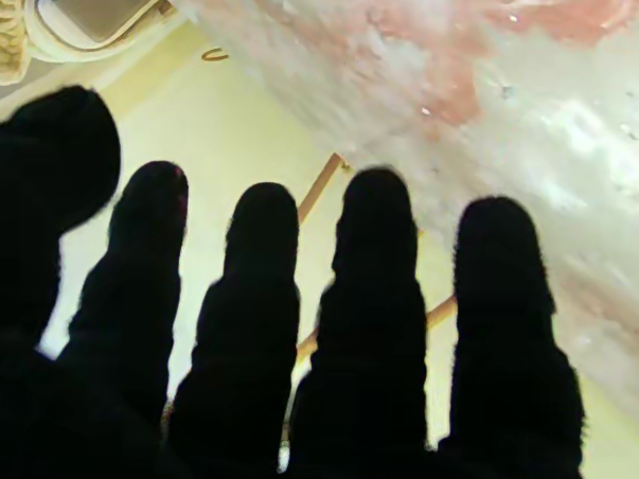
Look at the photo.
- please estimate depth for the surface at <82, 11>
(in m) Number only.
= 0.58
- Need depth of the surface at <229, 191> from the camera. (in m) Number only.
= 0.57
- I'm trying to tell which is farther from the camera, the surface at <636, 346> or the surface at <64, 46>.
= surface at <64, 46>
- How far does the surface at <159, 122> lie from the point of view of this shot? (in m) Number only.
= 0.58
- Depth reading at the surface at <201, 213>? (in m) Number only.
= 0.57
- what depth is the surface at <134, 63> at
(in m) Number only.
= 0.59
